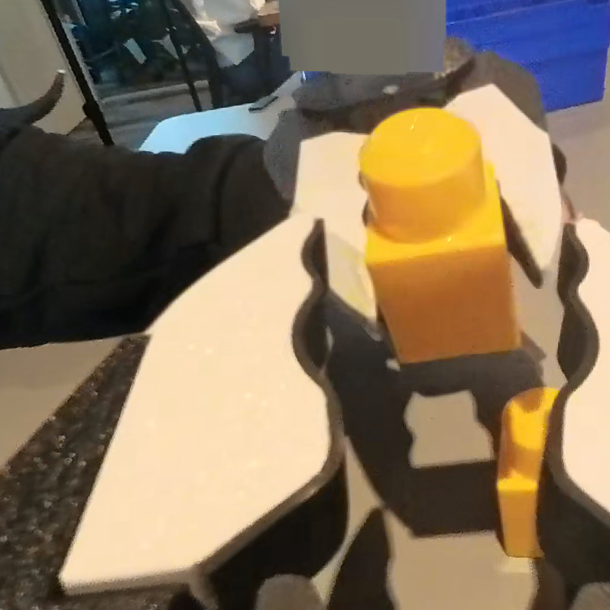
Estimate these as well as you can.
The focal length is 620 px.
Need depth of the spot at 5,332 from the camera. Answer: 420 mm
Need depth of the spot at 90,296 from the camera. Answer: 394 mm
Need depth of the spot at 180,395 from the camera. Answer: 86 mm
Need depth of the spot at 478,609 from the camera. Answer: 205 mm
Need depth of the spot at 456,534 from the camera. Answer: 229 mm
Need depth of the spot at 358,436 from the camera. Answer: 284 mm
